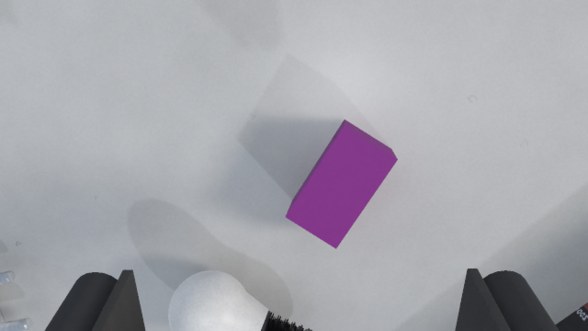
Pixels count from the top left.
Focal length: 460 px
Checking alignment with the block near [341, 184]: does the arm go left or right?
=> right
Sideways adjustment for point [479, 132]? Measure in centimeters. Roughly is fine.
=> 6 cm right
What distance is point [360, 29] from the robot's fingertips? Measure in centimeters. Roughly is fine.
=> 9 cm
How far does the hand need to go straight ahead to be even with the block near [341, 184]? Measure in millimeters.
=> 46 mm
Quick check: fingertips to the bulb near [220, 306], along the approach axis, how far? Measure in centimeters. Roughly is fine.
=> 4 cm
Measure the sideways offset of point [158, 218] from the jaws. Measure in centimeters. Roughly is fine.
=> 5 cm left
